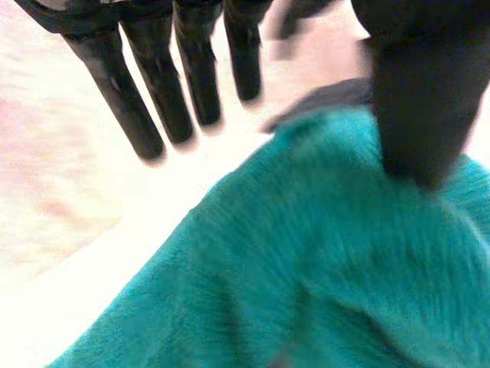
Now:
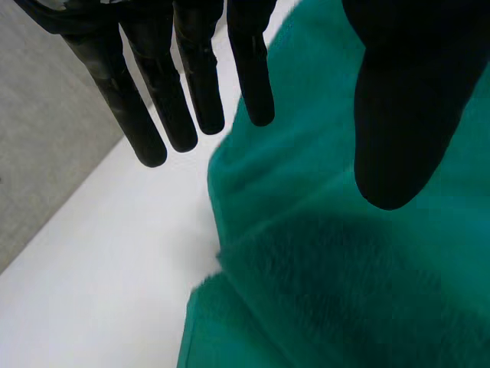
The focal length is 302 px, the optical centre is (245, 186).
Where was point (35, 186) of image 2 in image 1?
out of view
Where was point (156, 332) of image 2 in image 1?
out of view
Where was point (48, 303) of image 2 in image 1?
out of view
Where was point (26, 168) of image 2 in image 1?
out of view
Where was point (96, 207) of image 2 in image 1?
out of view
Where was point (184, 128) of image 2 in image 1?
moved
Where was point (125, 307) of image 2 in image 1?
out of view
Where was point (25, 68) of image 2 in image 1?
out of view
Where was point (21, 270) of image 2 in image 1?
out of view
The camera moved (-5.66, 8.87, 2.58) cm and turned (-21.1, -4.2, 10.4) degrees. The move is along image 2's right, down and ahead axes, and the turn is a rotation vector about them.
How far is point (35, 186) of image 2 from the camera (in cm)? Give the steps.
Same point in image 1: out of view, so can't triangulate
Estimated depth: about 52.6 cm
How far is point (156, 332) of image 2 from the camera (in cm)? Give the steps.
Same point in image 1: out of view, so can't triangulate
Estimated depth: about 20.5 cm
